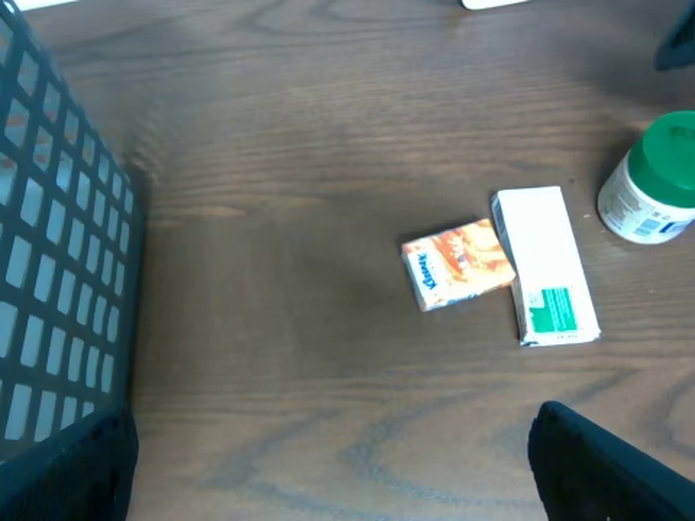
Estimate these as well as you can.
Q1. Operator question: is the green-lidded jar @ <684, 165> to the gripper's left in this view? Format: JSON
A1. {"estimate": false}

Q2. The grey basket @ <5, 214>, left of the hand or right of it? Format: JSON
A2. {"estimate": "left"}

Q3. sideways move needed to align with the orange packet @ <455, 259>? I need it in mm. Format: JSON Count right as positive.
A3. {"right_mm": 95}

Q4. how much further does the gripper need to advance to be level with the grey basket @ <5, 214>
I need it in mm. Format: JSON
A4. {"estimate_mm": 153}

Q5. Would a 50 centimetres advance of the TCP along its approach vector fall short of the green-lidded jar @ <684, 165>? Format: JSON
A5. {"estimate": false}

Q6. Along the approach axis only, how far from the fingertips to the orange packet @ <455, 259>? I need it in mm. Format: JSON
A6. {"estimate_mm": 256}

